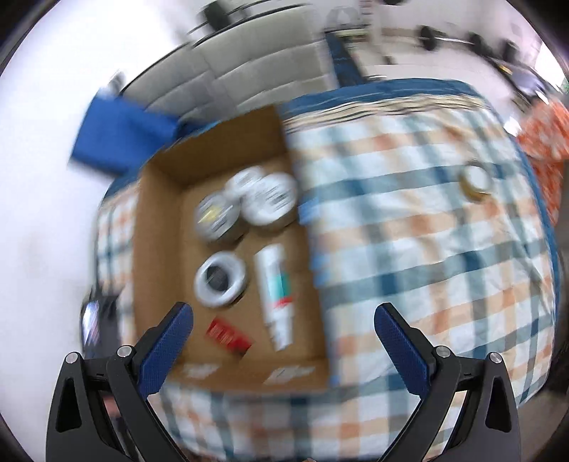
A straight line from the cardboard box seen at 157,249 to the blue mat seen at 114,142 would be 61 cm long.
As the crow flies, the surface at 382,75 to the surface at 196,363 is 192 cm.
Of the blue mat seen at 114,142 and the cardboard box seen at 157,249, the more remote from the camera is the blue mat.
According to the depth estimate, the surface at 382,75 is 118 cm from the camera.
